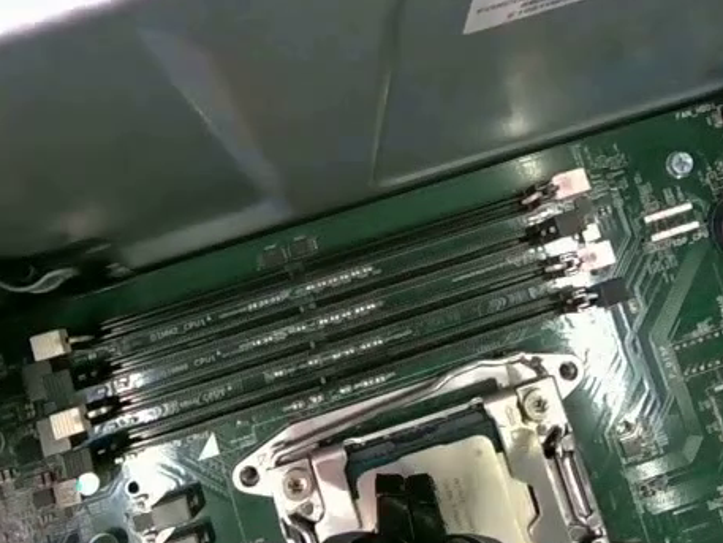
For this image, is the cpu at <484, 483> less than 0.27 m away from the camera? Yes.
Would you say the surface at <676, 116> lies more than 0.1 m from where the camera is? Yes.
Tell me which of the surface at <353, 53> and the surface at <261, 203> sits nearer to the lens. The surface at <353, 53>.
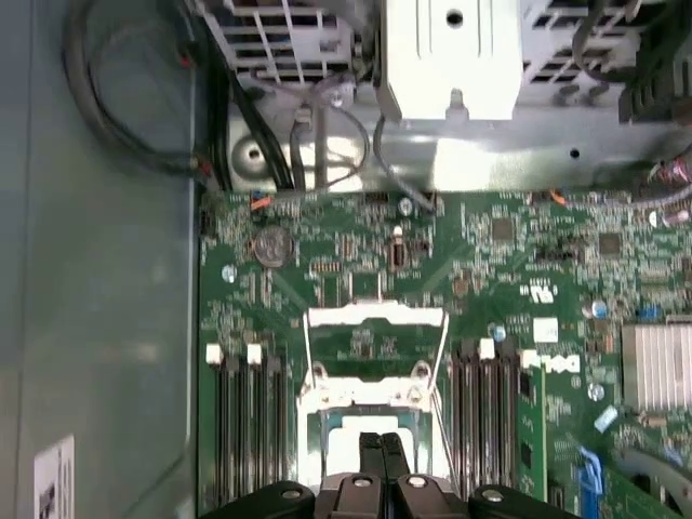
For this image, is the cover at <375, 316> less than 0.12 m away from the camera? No.
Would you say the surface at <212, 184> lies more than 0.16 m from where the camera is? Yes.
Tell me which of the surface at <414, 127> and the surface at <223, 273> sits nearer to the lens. The surface at <414, 127>.
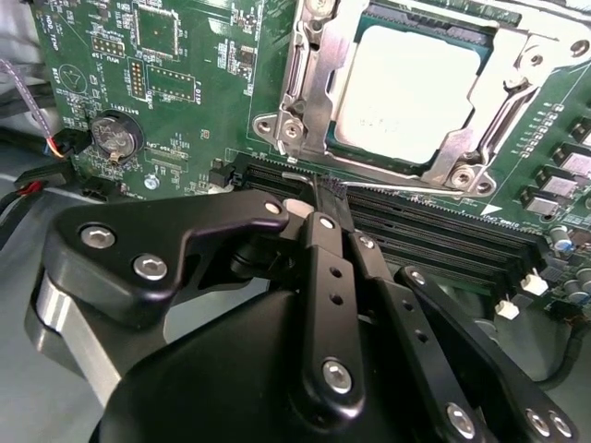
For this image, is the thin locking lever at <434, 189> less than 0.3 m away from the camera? Yes.
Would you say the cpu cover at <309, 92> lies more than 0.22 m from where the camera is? No.
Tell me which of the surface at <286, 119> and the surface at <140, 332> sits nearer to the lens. The surface at <140, 332>.
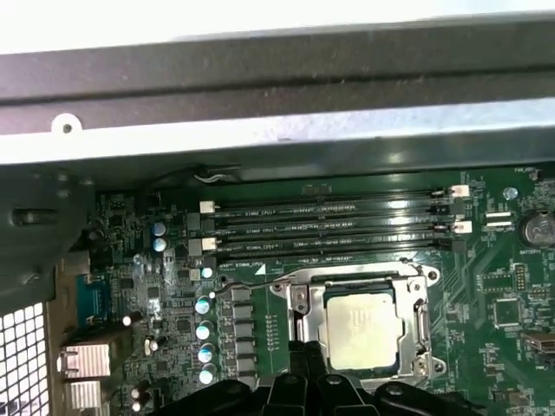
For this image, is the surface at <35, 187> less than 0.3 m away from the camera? Yes.
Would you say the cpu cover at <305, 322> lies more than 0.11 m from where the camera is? Yes.
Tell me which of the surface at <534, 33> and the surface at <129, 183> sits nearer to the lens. The surface at <534, 33>.
